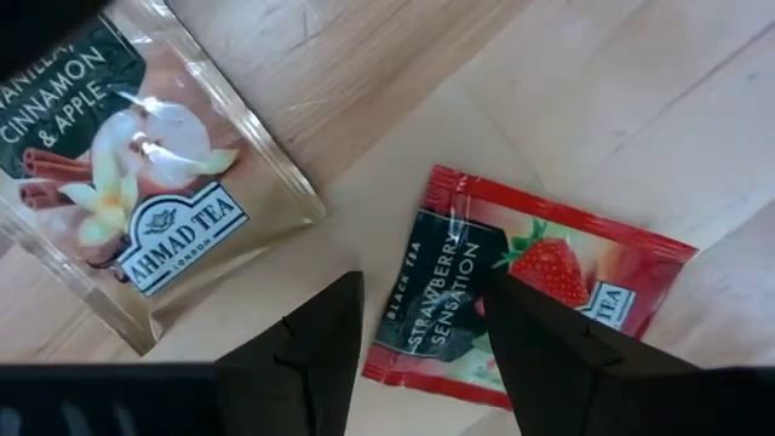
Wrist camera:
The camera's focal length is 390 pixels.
Input: In this picture, the red strawberry sachet located at (547, 269) is left of the gripper or right?
Output: right
Input: Range to the red strawberry sachet located at (547, 269)?
Output: approximately 11.0 cm
Input: What vertical correction in the tool frame aligns the tool tip with the red strawberry sachet located at (547, 269)?
Output: up 0.5 cm
